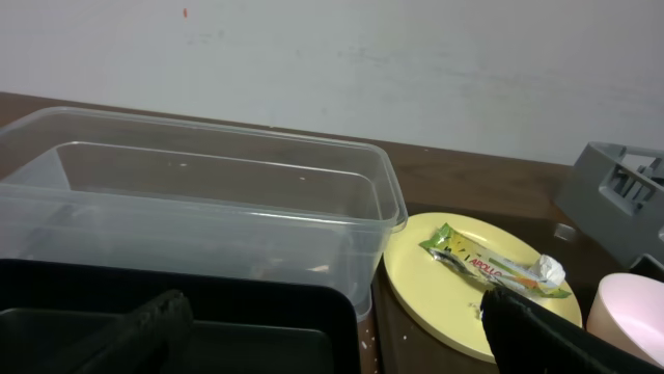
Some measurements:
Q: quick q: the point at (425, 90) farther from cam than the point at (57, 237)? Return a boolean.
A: True
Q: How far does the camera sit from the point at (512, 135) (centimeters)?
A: 62.9
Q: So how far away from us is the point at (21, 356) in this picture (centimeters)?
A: 22.0
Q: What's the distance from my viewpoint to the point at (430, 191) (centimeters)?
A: 49.2
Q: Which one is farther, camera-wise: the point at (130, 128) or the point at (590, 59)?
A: point at (590, 59)
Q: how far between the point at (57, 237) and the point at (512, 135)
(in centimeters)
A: 67.2
